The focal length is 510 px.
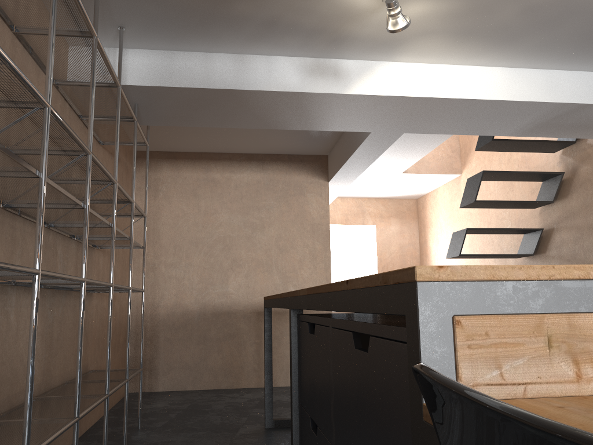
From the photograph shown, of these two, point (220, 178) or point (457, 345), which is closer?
point (457, 345)

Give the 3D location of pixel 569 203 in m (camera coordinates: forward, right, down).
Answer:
(4.80, 2.55, -0.17)

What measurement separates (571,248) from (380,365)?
4.41 meters

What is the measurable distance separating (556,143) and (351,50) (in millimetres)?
2456

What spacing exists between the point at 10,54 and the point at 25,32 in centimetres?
12

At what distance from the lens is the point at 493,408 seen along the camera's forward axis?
0.89 feet

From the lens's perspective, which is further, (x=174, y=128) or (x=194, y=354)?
(x=194, y=354)

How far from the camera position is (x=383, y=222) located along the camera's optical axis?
8441 mm

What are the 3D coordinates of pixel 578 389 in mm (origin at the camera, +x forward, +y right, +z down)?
(797, 437, 260)

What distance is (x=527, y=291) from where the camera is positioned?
0.81 metres

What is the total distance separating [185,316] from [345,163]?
233 cm

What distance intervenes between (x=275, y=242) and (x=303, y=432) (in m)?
3.70

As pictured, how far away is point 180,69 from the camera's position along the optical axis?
10.8 ft

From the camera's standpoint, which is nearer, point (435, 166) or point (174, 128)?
point (174, 128)

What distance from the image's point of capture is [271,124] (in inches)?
157

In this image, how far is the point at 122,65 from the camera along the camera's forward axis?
324 cm

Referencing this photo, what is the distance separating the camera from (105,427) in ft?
8.70

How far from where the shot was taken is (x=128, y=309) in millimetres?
3298

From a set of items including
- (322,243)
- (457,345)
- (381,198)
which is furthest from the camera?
(381,198)

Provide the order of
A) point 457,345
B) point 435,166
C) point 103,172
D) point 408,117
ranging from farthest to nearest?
point 435,166, point 408,117, point 103,172, point 457,345

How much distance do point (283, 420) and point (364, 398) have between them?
2714mm

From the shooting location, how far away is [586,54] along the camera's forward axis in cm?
344

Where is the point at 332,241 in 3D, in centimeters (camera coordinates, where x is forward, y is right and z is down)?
(834, 58, 32)
